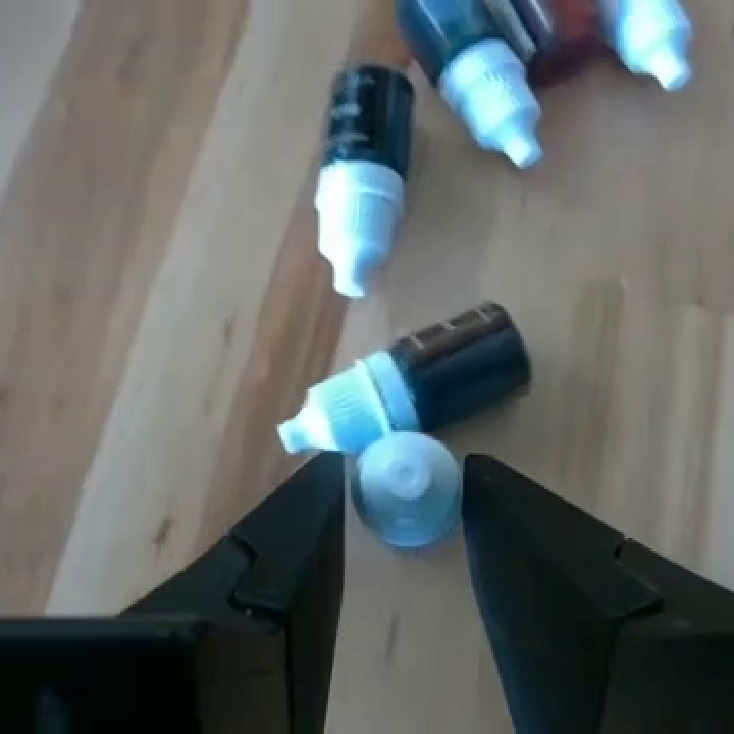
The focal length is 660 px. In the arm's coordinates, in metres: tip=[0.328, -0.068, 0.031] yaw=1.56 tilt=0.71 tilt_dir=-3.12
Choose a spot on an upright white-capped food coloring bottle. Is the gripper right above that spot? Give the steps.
Upright white-capped food coloring bottle: at (406, 490)
Where the gripper would land: (414, 487)
Error right in the image ≈ -0.002 m
Error up in the image ≈ 0.000 m
Image right, in the arm's axes = (cos(yaw), sin(yaw)) = (cos(1.56), sin(1.56)) = (0.011, 1.000)
Image up, in the arm's axes = (-sin(yaw), cos(yaw)) = (-1.000, 0.011)
Move = error right * image right + error up * image up = -0.002 * (0.011, 1.000) + 0.000 * (-1.000, 0.011) = (0.000, -0.002) m
New position = tip + move = (0.328, -0.068) + (0.000, -0.002) = (0.328, -0.070) m
Distance to move = sqrt(0.000^2 + (-0.002)^2) = 0.002 m
Lined up (within 0.02 m)? 0.002 < 0.02, so yes
